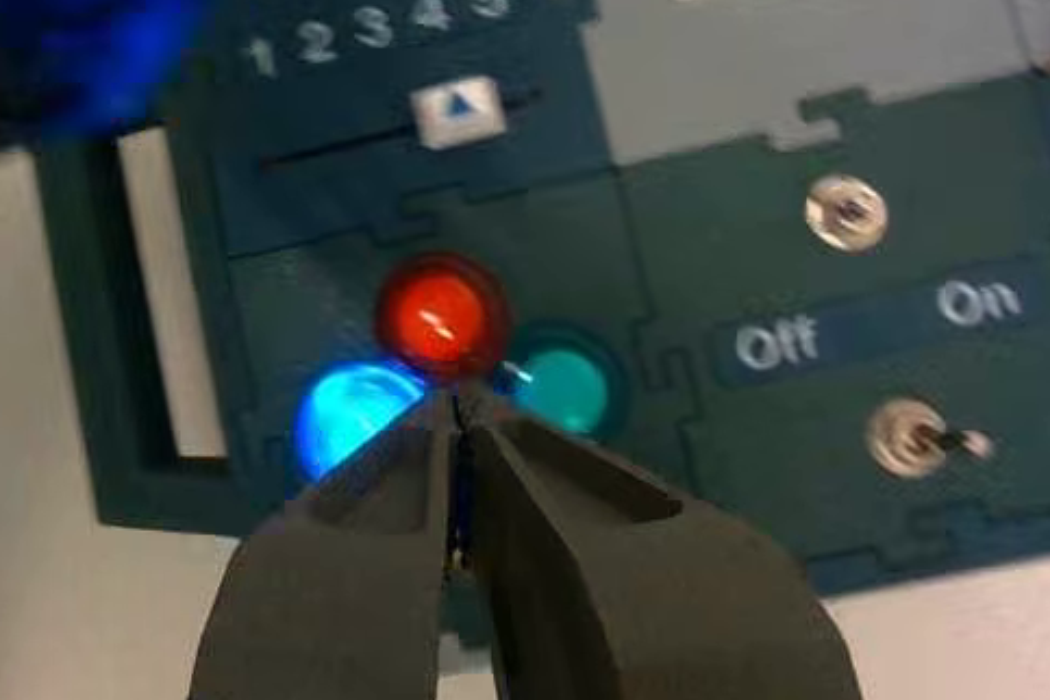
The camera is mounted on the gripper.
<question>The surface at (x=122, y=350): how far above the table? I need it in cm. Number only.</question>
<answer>8.3</answer>
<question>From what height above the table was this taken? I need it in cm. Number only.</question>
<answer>30.9</answer>
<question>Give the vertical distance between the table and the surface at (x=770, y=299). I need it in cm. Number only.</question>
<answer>8.4</answer>
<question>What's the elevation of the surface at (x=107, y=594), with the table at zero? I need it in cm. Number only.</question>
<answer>0.0</answer>
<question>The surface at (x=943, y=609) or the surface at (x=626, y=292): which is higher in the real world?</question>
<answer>surface at (x=626, y=292)</answer>
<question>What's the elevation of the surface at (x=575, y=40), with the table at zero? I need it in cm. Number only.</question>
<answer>8.4</answer>
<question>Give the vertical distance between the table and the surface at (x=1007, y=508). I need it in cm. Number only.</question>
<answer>8.3</answer>
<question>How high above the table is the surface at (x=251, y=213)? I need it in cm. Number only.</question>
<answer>8.5</answer>
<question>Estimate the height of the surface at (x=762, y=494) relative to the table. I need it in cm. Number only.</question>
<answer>8.4</answer>
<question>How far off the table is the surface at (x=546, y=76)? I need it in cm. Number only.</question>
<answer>8.4</answer>
